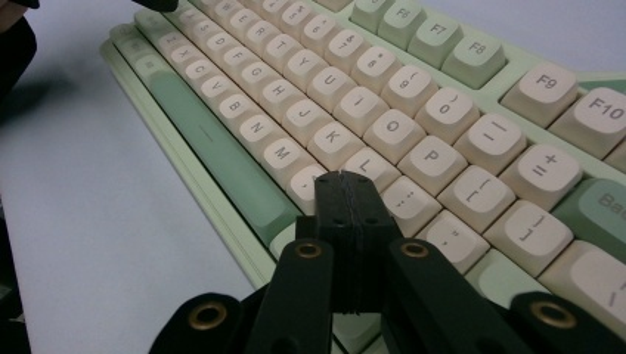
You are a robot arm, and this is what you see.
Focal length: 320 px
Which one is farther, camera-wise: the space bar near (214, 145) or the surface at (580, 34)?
The surface at (580, 34) is the farther one.

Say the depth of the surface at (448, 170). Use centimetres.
Approximately 11.0 centimetres.

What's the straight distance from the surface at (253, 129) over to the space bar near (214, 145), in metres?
They're about 0.018 metres apart.

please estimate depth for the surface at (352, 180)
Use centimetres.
The camera is 9.6 centimetres from the surface at (352, 180).

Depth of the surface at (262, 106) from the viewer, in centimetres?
15.1 centimetres.

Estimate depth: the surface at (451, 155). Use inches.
4.4 inches or so.

